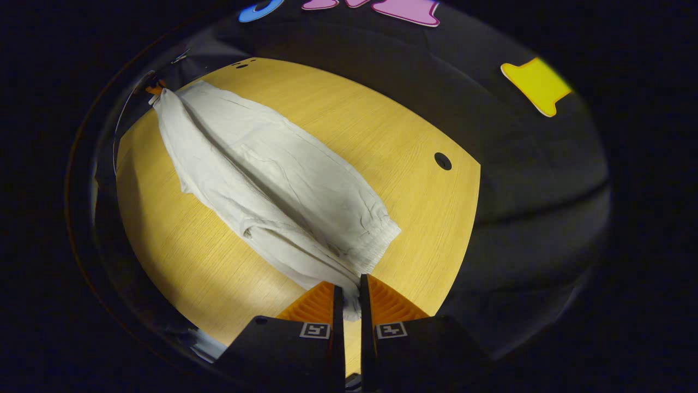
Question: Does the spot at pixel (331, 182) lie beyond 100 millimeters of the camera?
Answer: Yep.

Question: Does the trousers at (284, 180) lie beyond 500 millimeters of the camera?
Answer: Nope.

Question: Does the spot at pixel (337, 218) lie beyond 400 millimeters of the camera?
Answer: Nope.

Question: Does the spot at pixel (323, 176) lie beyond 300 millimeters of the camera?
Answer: Nope.

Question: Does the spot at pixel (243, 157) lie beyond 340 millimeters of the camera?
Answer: Nope.

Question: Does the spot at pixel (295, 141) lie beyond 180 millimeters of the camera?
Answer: Yep.

